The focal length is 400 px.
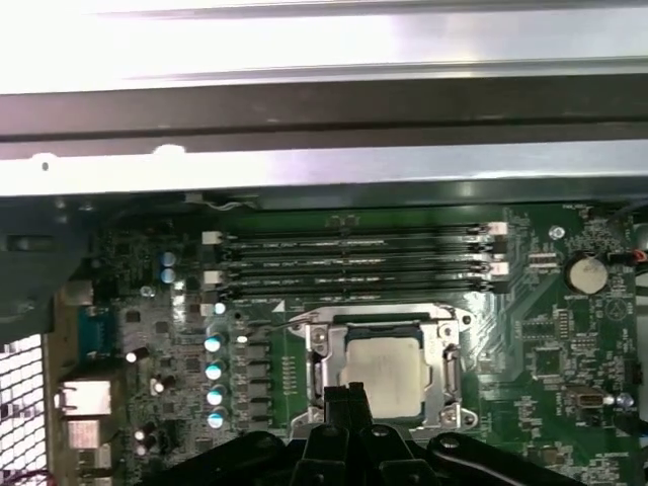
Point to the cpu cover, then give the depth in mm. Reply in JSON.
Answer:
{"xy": [452, 354], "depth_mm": 215}

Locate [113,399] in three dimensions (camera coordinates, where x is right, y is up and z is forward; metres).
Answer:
(-0.103, -0.076, 0.198)

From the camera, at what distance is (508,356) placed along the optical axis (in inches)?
8.73

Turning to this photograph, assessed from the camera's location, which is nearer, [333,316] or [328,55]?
[333,316]

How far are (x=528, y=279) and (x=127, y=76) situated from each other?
0.27 metres

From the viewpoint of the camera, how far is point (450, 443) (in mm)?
106

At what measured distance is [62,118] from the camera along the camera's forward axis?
72 mm

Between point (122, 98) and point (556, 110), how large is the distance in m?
0.08

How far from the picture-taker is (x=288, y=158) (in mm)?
73

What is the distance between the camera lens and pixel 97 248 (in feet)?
0.72

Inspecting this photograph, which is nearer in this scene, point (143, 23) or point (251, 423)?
point (251, 423)

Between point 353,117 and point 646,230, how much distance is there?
9.84 inches

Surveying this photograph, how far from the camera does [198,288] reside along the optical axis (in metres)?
0.22

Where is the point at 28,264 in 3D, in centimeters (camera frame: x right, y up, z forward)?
(-10.5, -0.6, 14.3)

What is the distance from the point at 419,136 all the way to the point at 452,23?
21.9 centimetres

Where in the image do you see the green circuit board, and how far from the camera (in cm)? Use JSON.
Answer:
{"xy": [152, 334], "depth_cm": 22.2}

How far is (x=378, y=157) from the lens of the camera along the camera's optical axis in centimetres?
7.3

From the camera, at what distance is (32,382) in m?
0.18

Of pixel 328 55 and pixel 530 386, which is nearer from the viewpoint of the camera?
pixel 530 386
